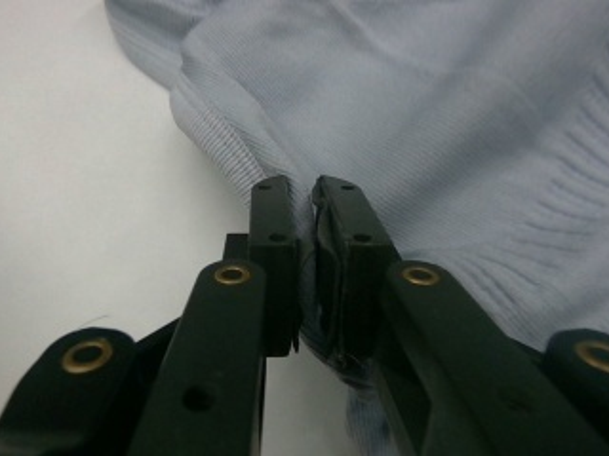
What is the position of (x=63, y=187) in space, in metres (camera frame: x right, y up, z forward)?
(-0.098, 0.017, 0.160)

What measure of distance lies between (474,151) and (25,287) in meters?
0.175

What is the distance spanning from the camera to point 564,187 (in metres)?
0.152

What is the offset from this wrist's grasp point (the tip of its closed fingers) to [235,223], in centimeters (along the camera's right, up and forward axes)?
(-2.5, 0.4, 2.4)

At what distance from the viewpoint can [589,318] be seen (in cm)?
11.4

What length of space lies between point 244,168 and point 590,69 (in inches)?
5.64

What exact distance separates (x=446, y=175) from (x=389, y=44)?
6.9cm

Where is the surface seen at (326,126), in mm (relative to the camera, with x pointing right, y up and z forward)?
(9, 42, 172)

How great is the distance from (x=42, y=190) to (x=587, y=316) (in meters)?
0.192

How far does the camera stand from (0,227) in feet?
0.515

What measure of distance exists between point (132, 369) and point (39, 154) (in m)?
0.154

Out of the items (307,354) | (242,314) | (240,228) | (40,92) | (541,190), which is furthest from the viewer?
(40,92)

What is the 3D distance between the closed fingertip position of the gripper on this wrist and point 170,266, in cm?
5.4

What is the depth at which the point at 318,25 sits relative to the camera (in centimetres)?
18.5

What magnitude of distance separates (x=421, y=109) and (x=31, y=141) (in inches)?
6.69

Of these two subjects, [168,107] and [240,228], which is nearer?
[240,228]

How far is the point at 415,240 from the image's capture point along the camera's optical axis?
0.146 meters

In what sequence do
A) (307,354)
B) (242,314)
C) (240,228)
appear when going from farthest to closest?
(240,228), (307,354), (242,314)

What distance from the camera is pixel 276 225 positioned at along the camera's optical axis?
0.092 m

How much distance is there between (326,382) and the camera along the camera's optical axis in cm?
10.8

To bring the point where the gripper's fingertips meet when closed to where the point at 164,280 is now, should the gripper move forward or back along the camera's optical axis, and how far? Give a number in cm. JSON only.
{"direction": "forward", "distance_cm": 2.2}

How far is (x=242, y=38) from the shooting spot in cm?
18.5

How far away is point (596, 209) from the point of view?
14.3 cm

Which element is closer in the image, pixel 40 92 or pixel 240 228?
pixel 240 228

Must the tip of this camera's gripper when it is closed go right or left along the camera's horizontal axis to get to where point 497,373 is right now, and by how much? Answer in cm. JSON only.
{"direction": "right", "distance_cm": 2.5}

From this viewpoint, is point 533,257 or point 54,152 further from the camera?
point 54,152

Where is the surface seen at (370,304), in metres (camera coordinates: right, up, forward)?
(0.014, -0.017, 0.090)
